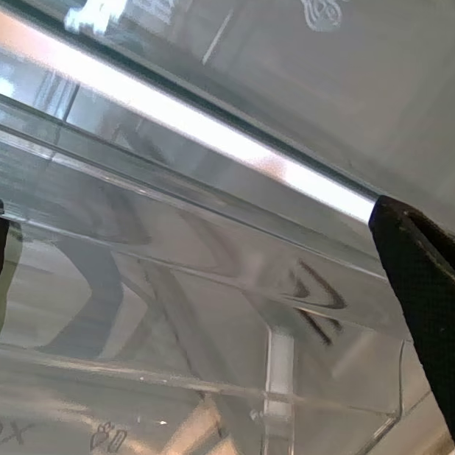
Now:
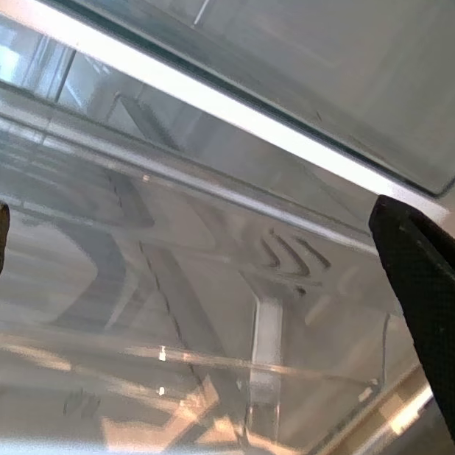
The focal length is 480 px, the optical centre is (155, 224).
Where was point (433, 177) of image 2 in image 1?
out of view
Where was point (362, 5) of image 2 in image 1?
[408, 56]
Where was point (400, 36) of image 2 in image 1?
[444, 87]
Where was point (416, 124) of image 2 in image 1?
out of view
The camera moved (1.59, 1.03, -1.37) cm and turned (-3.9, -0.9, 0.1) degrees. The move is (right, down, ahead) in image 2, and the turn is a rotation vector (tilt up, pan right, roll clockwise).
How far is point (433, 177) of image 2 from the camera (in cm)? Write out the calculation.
Match in image 1: out of view, so can't triangulate
Estimated depth: about 23.6 cm
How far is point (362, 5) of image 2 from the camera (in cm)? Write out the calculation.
Match in image 1: (408, 56)
Lens distortion: small
Corrected for the turn = (408, 56) rotated by (3.9, 0.9, -0.1) degrees = (424, 16)
Shift in x = 424 - 362 = 62 px
Pixels from centre = 424 - 155 = 269 px
Depth = (focal length * move right - pixels from centre * move ahead) / shift = (480 * 1.59 - 269 * (-1.37)) / 62 = (763.2 - (-368.53)) / 62 = 1131.73 / 62 = 18.3 cm
